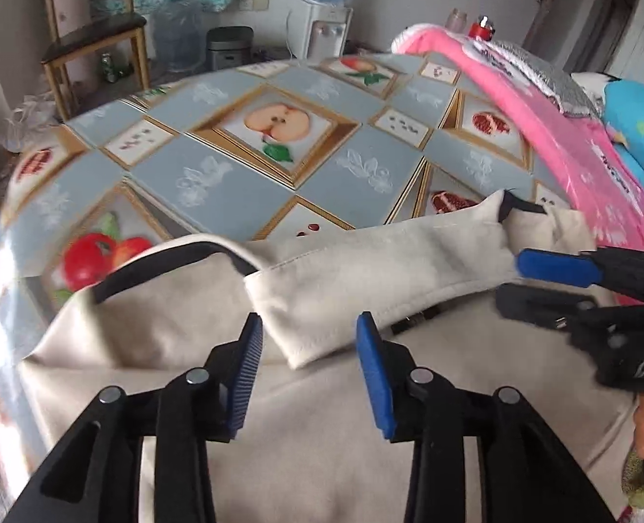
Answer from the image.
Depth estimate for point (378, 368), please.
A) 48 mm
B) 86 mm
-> B
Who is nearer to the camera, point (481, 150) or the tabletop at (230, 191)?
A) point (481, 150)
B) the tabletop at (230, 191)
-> B
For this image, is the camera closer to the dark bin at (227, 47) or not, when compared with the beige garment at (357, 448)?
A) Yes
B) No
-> B
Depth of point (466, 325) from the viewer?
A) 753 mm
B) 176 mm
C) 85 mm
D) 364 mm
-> B
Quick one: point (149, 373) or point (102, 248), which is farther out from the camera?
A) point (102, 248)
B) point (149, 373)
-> A
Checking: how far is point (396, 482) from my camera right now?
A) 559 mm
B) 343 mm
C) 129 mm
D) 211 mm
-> C
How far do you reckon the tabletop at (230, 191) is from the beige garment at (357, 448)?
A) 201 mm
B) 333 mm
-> A
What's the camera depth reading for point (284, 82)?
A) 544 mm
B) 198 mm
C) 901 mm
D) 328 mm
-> D
